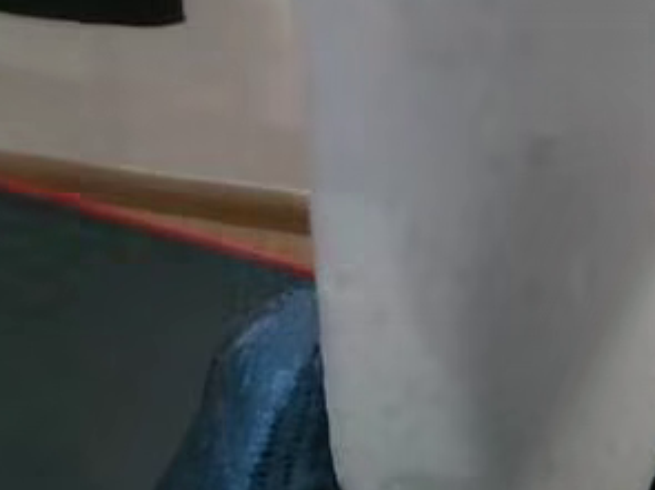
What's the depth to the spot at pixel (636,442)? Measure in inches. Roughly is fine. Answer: About 2 inches
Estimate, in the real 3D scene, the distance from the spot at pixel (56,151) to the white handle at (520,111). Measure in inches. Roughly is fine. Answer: About 35 inches
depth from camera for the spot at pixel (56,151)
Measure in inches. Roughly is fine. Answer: About 35 inches
